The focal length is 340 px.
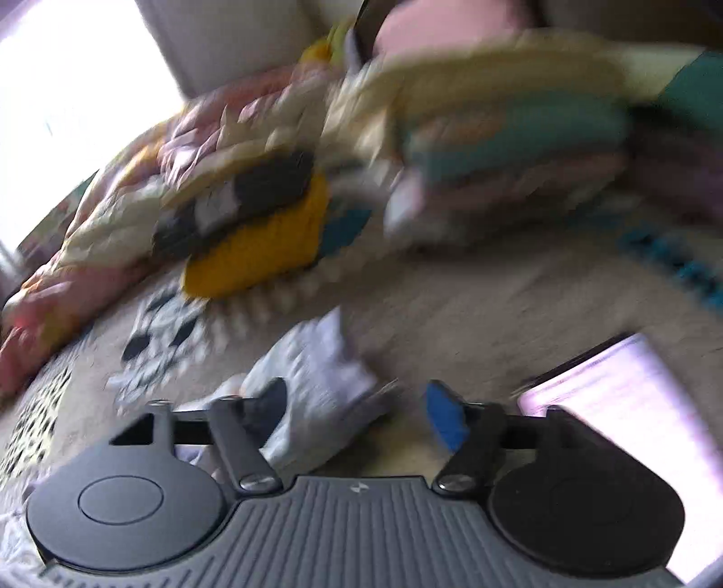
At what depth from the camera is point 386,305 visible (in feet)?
0.809

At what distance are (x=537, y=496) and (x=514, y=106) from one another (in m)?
0.243

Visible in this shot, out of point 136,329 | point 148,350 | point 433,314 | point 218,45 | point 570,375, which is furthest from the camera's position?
point 218,45

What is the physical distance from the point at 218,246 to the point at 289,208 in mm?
83

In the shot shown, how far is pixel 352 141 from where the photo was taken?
0.886ft

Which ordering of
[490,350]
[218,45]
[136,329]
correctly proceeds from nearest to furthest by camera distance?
1. [490,350]
2. [136,329]
3. [218,45]

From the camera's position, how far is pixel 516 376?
0.505ft

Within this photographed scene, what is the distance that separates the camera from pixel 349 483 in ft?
0.186

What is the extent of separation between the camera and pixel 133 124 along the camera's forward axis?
1209mm

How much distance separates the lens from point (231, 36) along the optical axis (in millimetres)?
1169

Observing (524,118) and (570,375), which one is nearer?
(570,375)

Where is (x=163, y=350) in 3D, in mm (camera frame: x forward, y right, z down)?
(349, -235, 53)

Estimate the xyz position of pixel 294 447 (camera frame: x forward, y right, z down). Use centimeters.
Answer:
(14.3, -3.0, 6.5)

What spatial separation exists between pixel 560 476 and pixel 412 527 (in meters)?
0.032

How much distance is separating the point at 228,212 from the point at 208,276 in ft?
0.243

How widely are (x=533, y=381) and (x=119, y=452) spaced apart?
0.543 ft

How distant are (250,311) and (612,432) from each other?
314 mm

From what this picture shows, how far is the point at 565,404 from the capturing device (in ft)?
0.416

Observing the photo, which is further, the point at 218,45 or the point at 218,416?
the point at 218,45

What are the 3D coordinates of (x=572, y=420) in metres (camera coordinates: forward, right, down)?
(0.074, 0.058, 0.031)

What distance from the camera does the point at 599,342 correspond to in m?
0.142

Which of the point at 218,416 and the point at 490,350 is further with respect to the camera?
the point at 490,350

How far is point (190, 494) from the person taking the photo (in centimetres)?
4.8
